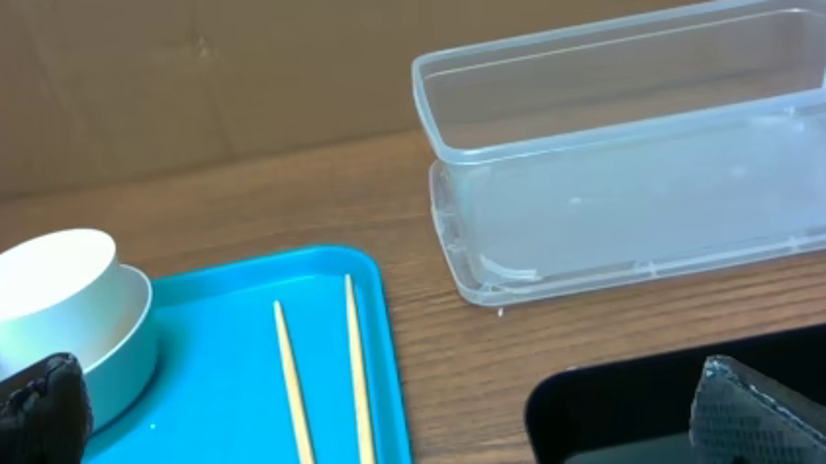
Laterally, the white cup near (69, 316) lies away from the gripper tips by 0.159 meters left.
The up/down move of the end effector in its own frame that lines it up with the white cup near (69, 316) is 0.131 meters down.
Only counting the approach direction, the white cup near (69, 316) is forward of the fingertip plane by 0.179 meters.
